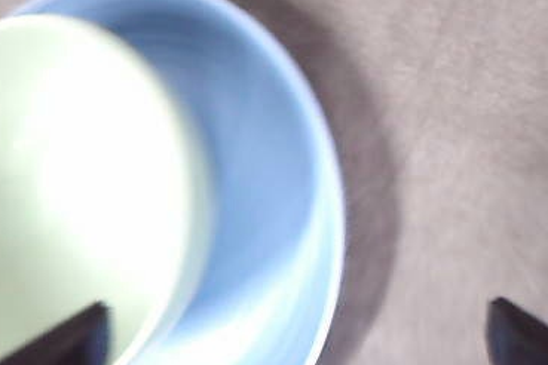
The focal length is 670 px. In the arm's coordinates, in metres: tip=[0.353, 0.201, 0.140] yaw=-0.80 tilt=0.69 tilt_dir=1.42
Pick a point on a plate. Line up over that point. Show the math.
Plate: at (265, 252)
Spot straight below the gripper: (447, 300)
Offset right in the picture: about -0.061 m
Offset up in the picture: about 0.015 m
Picture right, in the arm's axes = (cos(yaw), sin(yaw)) = (cos(-0.80), sin(-0.80)) = (0.697, -0.717)
Picture up, in the arm's axes = (-sin(yaw), cos(yaw)) = (0.717, 0.697)
Move = offset right * picture right + offset up * picture up = -0.061 * (0.697, -0.717) + 0.015 * (0.717, 0.697) = (-0.032, 0.054) m
New position = tip + move = (0.353, 0.201) + (-0.032, 0.054) = (0.321, 0.255) m
Length of the move = sqrt((-0.032)^2 + 0.054^2) = 0.063 m
Lined up before moving (within 0.02 m)? 0.063 >= 0.02, so no
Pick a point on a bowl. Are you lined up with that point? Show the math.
Bowl: at (27, 186)
Spot straight below the gripper: (447, 300)
Offset right in the picture: about -0.157 m
Offset up in the picture: about 0.041 m
Picture right, in the arm's axes = (cos(yaw), sin(yaw)) = (cos(-0.80), sin(-0.80)) = (0.697, -0.717)
Picture up, in the arm's axes = (-sin(yaw), cos(yaw)) = (0.717, 0.697)
Move = offset right * picture right + offset up * picture up = -0.157 * (0.697, -0.717) + 0.041 * (0.717, 0.697) = (-0.080, 0.141) m
New position = tip + move = (0.353, 0.201) + (-0.080, 0.141) = (0.273, 0.342) m
Length of the move = sqrt((-0.080)^2 + 0.141^2) = 0.162 m
Lined up (within 0.02 m)? 0.162 >= 0.02, so no
